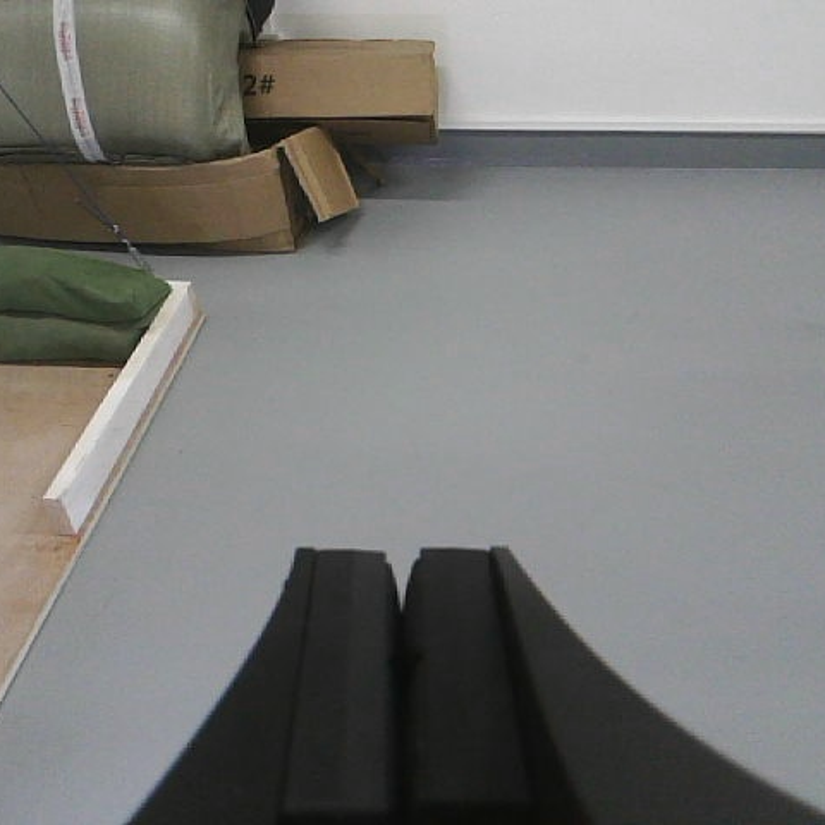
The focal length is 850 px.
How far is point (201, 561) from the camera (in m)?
1.324
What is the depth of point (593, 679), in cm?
10.3
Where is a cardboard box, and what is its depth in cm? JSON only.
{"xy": [365, 90], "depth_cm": 214.6}
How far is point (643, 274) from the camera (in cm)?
200.3
